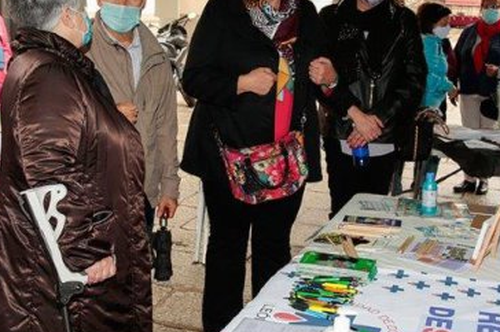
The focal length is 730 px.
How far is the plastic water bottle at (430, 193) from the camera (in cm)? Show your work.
Edge pixels: (430, 171), (428, 215)
True size ≈ 18.7 cm
Apparent size = √((430 - 428)² + (215 - 171)²) = 44 px
Distance = focal length × true size / apparent size = 730 × 18.7 / 44 = 310.2 cm
